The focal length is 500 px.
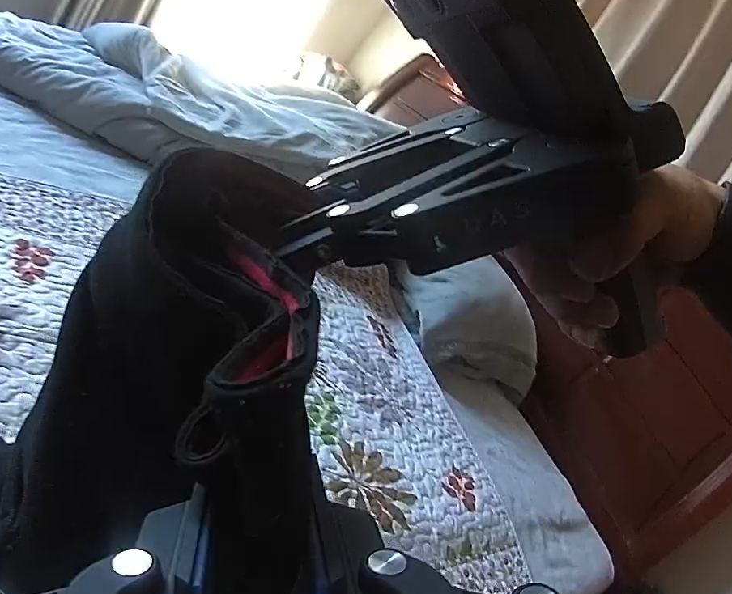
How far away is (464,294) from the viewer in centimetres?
95.9

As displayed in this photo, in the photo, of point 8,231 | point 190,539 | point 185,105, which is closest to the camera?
point 190,539

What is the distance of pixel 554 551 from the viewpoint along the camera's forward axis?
0.727 meters

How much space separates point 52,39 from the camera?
1.002 m

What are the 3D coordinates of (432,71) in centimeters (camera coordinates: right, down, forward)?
(29.2, -86.9, 178.5)

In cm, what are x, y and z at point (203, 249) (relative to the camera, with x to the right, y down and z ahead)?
(-4.0, -1.2, 12.0)

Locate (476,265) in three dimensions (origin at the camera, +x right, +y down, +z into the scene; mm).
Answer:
(238, -70, 1045)

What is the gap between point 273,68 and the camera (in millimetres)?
2009

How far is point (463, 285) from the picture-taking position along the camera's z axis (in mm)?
974

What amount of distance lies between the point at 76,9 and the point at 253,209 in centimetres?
190.7

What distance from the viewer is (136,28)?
3.550 ft

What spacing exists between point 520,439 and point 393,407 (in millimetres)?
379

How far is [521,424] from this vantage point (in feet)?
3.370

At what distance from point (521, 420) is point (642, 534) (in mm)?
391

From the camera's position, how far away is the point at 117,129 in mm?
896

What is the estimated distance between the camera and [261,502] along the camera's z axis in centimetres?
8.7

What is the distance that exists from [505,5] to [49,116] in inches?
42.00

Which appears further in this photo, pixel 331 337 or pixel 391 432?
pixel 331 337

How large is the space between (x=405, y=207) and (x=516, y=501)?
750 millimetres

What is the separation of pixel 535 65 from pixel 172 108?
3.128 ft

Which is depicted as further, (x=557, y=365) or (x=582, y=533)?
(x=557, y=365)

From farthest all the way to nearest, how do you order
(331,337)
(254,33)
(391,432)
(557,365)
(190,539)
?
(254,33)
(557,365)
(331,337)
(391,432)
(190,539)

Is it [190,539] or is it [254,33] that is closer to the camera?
[190,539]
